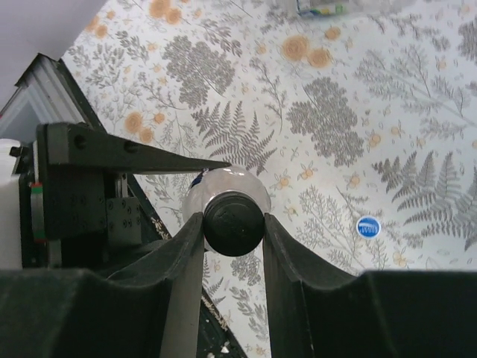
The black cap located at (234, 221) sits 1.1 cm from the gripper's fingertips.
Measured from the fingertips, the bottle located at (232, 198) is 1.5 cm away.
